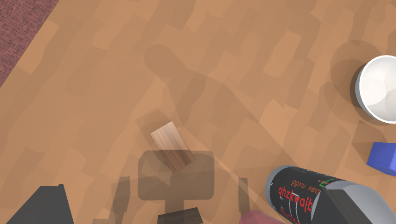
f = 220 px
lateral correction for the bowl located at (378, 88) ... 0.288 meters to the right
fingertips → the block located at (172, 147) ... 0.192 meters
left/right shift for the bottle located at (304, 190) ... 0.116 meters to the right
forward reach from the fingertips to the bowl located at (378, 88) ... 0.264 meters
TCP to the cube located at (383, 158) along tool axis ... 0.194 meters
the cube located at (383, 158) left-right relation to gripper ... right
